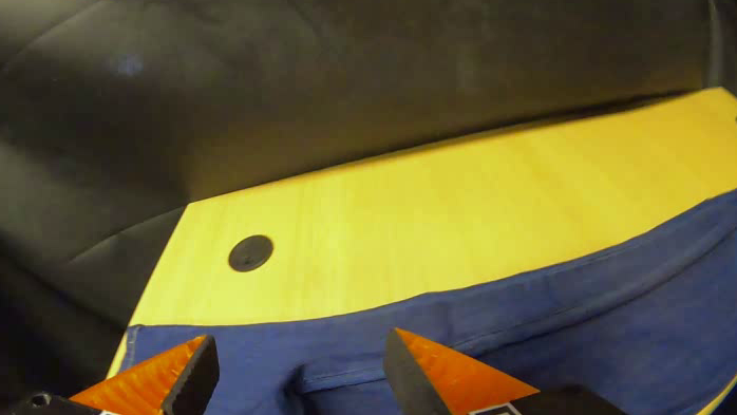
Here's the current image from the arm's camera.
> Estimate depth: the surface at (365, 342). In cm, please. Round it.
approx. 20 cm
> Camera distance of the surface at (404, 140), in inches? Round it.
approx. 17 in
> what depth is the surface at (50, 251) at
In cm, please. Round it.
approx. 45 cm
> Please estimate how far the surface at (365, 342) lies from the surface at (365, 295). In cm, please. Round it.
approx. 5 cm
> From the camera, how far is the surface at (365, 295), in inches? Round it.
approx. 10 in
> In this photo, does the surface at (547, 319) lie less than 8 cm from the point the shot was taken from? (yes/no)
no
